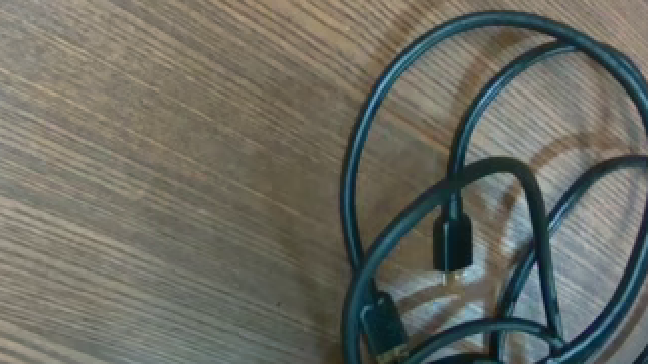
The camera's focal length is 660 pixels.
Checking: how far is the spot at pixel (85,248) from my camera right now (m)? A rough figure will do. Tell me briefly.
Looking through the camera, the spot at pixel (85,248) is about 0.20 meters away.

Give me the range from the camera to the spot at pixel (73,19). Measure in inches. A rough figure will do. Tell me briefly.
The range from the camera to the spot at pixel (73,19) is 7 inches.

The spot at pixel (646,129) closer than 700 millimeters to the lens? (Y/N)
Y

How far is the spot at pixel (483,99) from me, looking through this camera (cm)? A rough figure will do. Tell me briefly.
The estimated depth of the spot at pixel (483,99) from the camera is 26 centimeters.

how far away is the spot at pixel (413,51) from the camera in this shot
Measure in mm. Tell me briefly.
The depth of the spot at pixel (413,51) is 236 millimeters.

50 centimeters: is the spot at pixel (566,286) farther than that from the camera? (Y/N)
N

